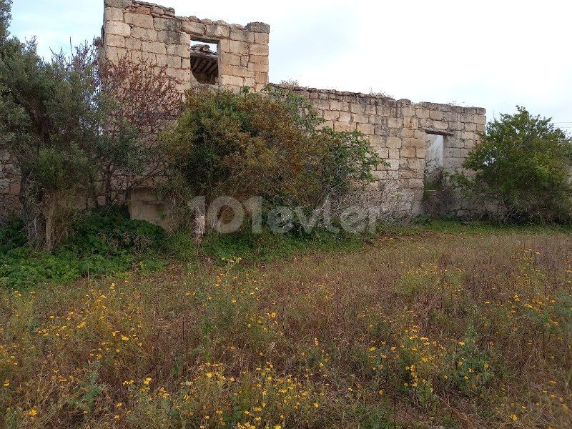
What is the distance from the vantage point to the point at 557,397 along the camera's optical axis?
313cm

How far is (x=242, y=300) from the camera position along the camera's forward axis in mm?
4262

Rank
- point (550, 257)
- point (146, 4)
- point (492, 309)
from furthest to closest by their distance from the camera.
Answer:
1. point (146, 4)
2. point (550, 257)
3. point (492, 309)

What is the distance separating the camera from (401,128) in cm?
1180

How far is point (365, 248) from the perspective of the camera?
29.3 ft

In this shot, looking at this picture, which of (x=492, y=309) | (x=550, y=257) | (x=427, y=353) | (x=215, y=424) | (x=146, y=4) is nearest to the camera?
(x=215, y=424)

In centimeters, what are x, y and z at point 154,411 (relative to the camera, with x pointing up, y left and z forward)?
(-120, 81, 285)

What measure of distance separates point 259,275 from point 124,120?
329cm

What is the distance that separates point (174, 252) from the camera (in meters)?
7.43

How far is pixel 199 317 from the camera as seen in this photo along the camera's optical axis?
4348mm

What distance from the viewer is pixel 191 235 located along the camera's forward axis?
25.8 ft

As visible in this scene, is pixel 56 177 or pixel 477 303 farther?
pixel 56 177

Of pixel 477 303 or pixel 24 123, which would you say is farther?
pixel 24 123

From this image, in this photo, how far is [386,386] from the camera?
11.8 ft

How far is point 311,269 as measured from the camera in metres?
6.64

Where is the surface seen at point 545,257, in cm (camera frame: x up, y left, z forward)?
(-59, -359, 645)

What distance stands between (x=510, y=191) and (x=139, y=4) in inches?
370

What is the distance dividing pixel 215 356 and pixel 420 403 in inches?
63.4

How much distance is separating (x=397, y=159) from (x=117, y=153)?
706 centimetres

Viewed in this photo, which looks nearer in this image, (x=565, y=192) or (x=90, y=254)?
(x=90, y=254)

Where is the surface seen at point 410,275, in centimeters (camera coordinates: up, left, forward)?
(-70, -143, 538)

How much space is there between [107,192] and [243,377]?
229 inches

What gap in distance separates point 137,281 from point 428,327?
3792mm
